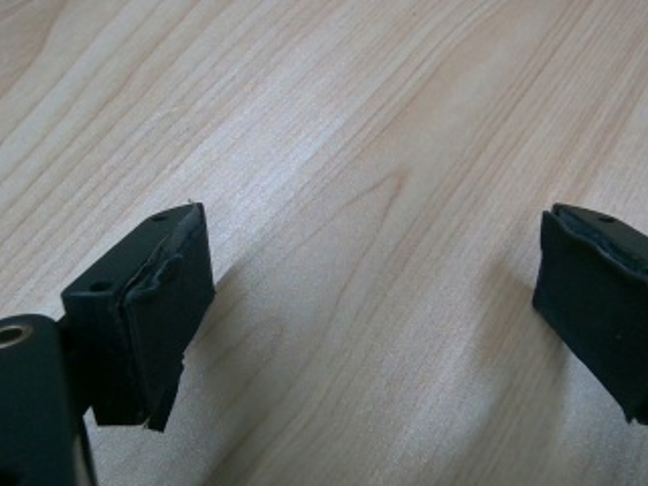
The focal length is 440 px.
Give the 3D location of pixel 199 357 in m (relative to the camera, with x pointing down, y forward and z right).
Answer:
(0.025, 0.097, -0.027)

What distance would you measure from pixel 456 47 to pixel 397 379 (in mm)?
101

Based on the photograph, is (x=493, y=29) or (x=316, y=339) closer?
(x=316, y=339)

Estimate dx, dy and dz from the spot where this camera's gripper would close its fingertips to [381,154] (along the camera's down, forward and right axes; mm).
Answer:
(-26, 7, 1)

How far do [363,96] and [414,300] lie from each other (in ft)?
0.204

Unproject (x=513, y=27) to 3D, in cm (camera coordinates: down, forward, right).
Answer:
(-6.9, 13.7, 6.0)

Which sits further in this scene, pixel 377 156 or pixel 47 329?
pixel 377 156

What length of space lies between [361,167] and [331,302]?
0.125 feet

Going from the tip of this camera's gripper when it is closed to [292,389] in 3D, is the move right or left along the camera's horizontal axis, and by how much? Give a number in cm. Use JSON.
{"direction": "left", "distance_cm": 2.2}

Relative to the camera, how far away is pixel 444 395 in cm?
9.1

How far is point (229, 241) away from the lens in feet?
0.355

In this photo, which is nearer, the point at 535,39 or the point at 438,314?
the point at 438,314

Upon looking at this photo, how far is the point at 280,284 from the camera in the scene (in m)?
0.103

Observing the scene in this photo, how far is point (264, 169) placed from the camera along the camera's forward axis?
0.117 meters

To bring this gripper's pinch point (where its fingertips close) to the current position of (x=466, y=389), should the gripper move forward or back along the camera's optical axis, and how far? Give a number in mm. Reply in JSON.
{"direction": "back", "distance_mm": 20}

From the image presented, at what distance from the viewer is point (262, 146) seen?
120 millimetres

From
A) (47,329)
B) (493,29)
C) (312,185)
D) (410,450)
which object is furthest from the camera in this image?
(493,29)

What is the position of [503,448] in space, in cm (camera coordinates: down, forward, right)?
(4.1, 8.6, 3.6)

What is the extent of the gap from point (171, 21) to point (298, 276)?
0.098 metres

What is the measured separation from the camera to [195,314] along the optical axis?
0.272ft

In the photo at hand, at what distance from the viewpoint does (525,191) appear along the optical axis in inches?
4.39

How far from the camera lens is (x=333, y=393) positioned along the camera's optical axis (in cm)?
9.3

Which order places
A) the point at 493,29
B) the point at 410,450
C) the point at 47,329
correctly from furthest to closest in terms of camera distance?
the point at 493,29
the point at 410,450
the point at 47,329

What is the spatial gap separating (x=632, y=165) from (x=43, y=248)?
0.153m

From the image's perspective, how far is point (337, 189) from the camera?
0.113m

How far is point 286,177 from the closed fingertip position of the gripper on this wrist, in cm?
3.2

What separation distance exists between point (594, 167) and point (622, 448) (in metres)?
0.069
